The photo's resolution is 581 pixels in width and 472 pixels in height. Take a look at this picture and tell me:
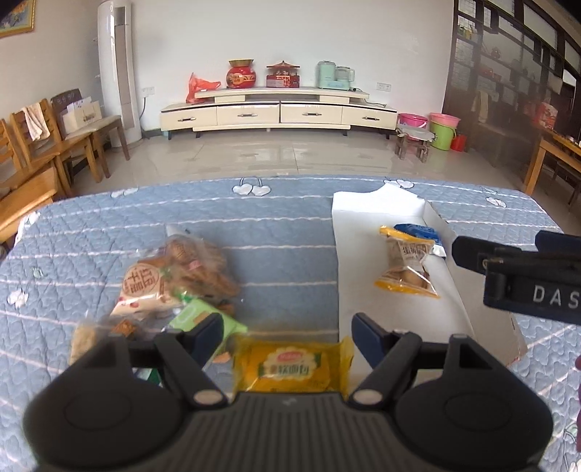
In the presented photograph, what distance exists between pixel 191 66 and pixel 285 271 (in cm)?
284.7

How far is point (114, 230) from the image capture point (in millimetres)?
389

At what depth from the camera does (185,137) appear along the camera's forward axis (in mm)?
2511

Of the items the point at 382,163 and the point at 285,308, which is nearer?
the point at 285,308

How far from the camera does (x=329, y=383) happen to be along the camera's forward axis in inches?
7.64

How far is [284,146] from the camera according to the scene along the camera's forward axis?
223.3 centimetres

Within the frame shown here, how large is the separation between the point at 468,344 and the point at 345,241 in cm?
29.8

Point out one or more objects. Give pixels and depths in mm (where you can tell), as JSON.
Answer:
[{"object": "yellow snack packet", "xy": [294, 367], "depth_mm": 195}, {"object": "green packet", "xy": [196, 318]}, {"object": "blue quilted cover", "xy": [276, 224], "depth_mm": 400}]

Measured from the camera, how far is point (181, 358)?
0.076 m

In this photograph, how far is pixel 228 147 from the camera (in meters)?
2.203

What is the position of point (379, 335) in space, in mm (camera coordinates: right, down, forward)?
(36, 32, 102)

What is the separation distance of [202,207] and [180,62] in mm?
2708

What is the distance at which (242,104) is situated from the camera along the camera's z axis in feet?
7.426

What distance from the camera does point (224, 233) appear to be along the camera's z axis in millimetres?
383

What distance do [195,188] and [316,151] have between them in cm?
186.6

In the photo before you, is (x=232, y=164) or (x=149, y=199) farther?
(x=232, y=164)

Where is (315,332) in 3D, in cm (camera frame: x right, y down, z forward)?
(2.6, 7.6, 26.5)

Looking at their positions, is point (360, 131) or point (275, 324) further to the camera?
point (360, 131)
